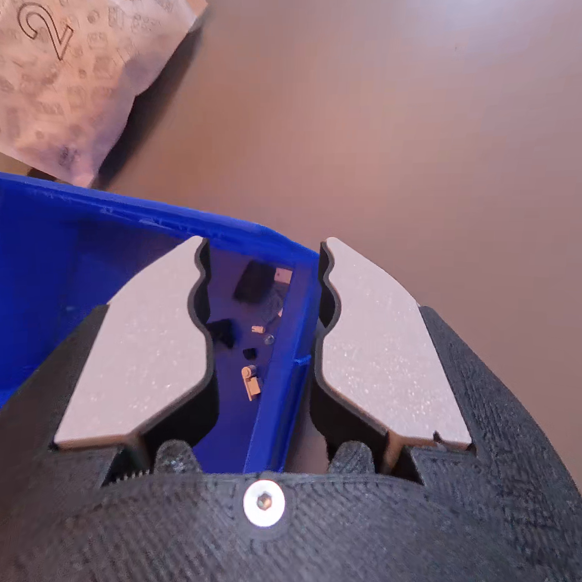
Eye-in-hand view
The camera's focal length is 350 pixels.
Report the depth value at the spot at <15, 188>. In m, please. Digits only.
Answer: 0.270
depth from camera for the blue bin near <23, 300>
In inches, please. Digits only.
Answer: 12.5
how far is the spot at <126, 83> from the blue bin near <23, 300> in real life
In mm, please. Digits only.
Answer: 226
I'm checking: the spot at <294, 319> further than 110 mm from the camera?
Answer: Yes.
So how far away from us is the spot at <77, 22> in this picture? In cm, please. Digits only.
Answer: 25.7
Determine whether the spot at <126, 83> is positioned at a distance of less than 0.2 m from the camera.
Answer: No.
